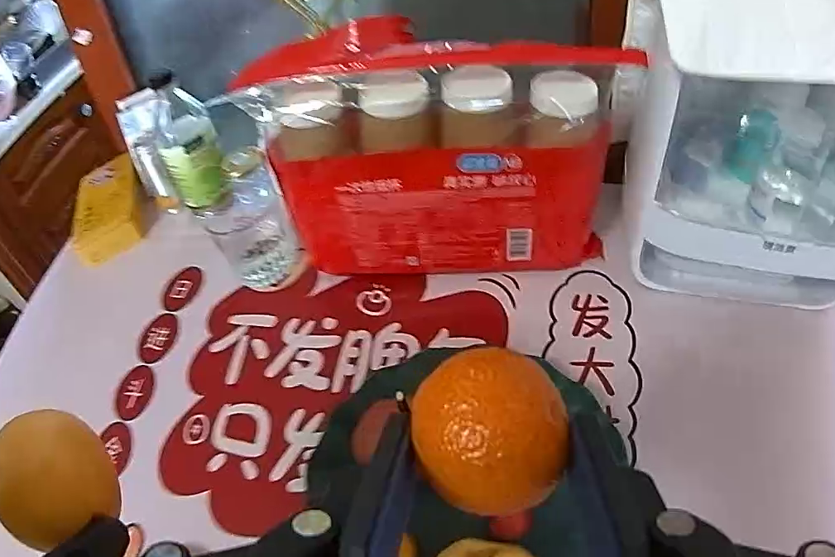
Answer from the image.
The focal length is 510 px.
<question>After a vertical flip (top swapped with bottom), which half of the image would the yellow box seen at 109,208 be in, left or right?
[A] right
[B] left</question>
<answer>B</answer>
<question>If the frame stays fixed, which way must the picture move to put the yellow box seen at 109,208 in the centre, right or left?
[A] left
[B] right</question>
<answer>B</answer>
